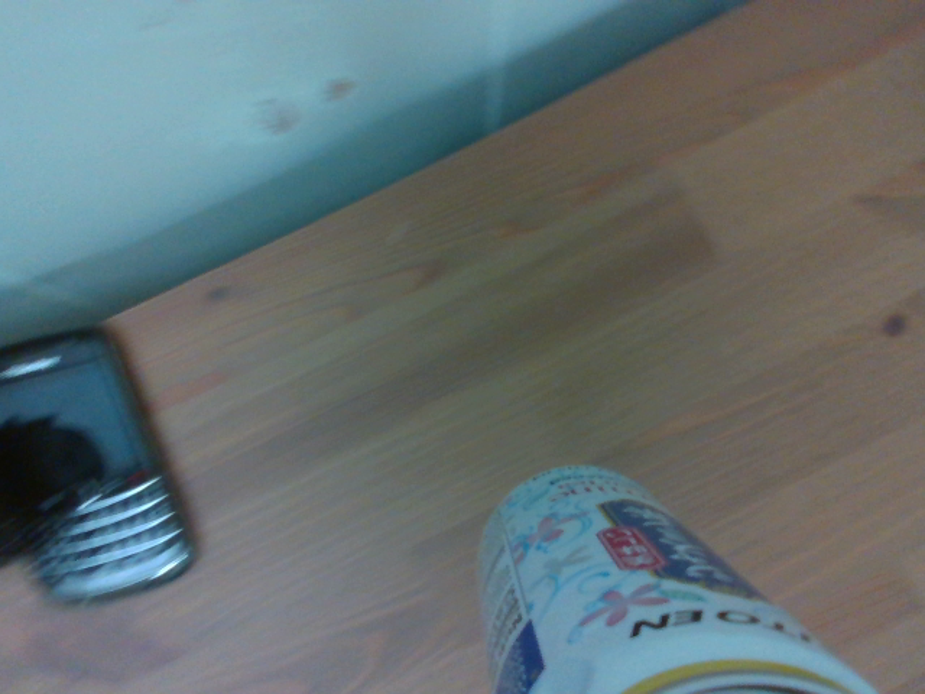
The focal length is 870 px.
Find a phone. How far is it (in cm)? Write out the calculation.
Pixel: (91, 486)
Edges: (40, 341), (110, 598)
Size in pixels = sqrt((110 - 40)^2 + (598 - 341)^2) = 266 px
True size: about 10.8 cm
Distance = focal length * true size / size in pixels = 870 * 10.8 / 266 = 35.3 cm
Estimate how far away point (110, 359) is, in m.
0.365
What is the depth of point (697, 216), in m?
0.360
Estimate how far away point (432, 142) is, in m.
0.474
